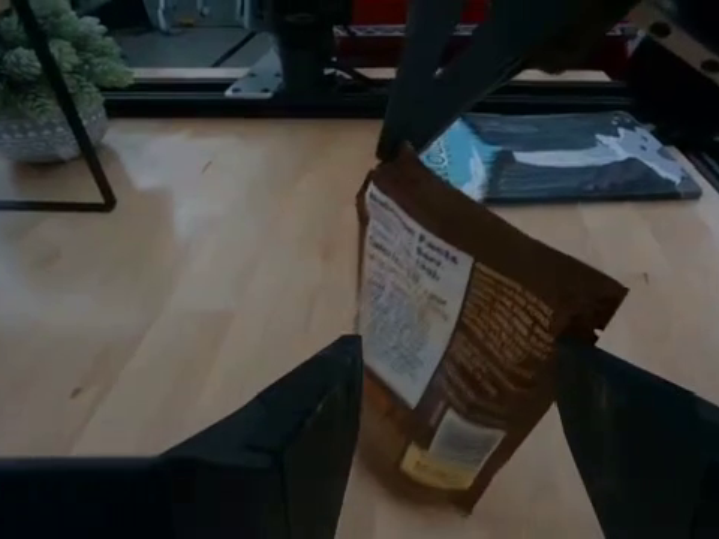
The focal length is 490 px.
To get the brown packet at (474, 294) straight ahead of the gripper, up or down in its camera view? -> up
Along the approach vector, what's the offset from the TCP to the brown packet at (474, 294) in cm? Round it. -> 1
